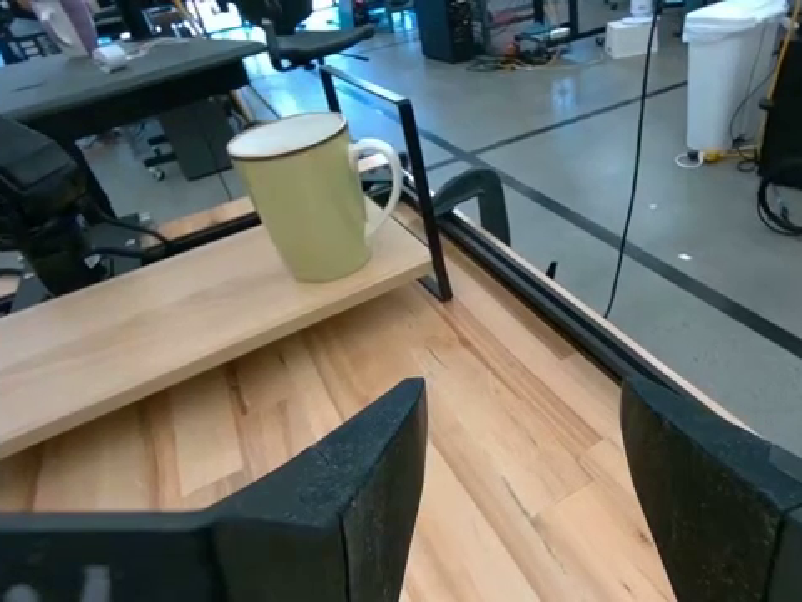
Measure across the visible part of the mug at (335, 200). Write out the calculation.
Actual size ≈ 13.5 cm
Edge pixels: (293, 115), (365, 262)
Size in pixels = √((365 - 293)² + (262 - 115)²) = 164 px
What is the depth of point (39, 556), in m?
0.035
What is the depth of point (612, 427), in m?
0.360
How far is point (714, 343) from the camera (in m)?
1.550
